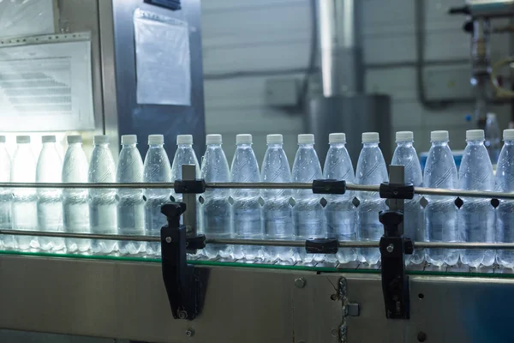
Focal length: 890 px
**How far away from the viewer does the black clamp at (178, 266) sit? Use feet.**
about 5.0 feet

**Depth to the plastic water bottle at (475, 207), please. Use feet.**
about 5.0 feet

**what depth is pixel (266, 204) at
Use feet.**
about 5.4 feet

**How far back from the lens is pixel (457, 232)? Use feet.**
about 5.1 feet

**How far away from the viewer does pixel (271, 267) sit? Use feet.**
about 5.0 feet

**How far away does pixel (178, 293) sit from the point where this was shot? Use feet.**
about 5.0 feet

